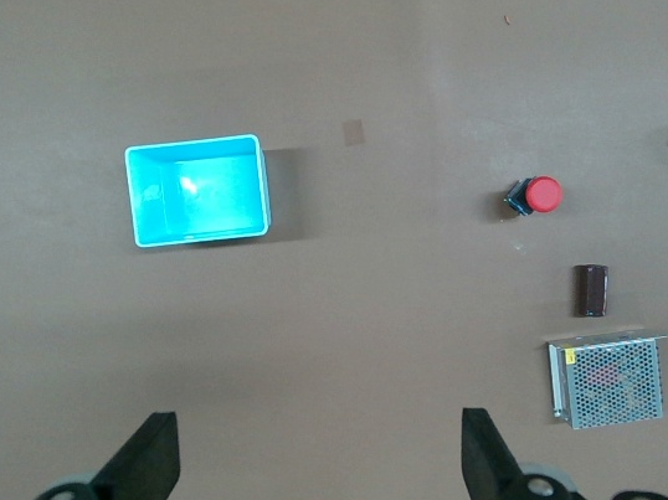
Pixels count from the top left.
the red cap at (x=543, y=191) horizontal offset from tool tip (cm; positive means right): 21.4
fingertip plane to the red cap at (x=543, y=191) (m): 0.360
